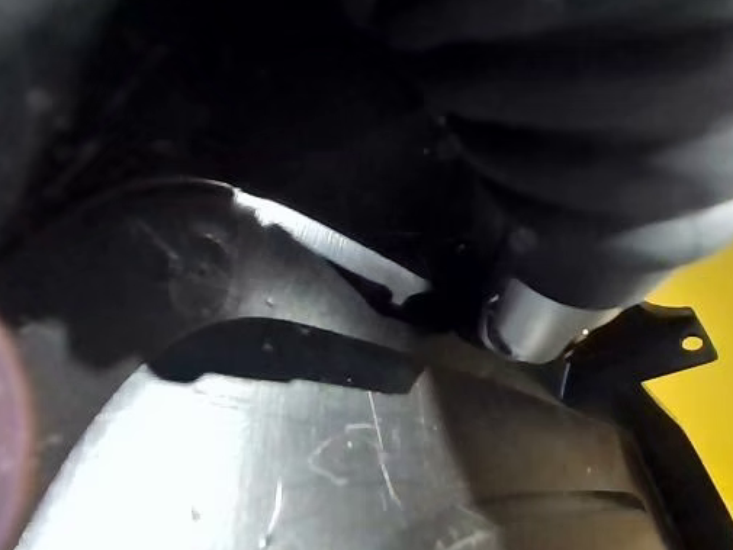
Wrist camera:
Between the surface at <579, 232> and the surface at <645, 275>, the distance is 0.015 metres.
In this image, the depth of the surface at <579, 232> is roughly 0.080 metres.
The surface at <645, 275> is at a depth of 0.083 metres.
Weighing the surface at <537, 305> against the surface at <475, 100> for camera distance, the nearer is the surface at <475, 100>.
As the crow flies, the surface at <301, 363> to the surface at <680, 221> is 0.065 metres.
